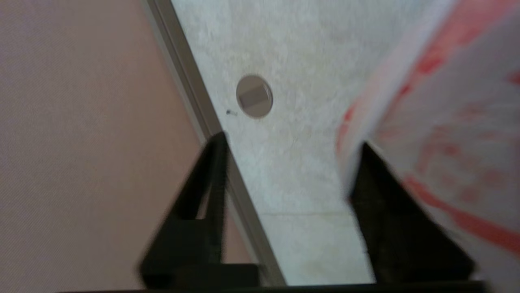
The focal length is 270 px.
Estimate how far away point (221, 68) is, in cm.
39.3
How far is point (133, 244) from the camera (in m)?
0.301
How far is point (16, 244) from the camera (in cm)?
23.2
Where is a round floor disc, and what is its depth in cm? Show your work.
Position in the image: (254, 96)
Endpoints: (250, 75), (258, 118)
Span in the image = √((258 - 250)² + (118 - 75)²) = 44 px
Actual span ≈ 6.1 cm
Depth = focal length × actual span / span in the image = 270 × 6.1 / 44 = 37.4 cm
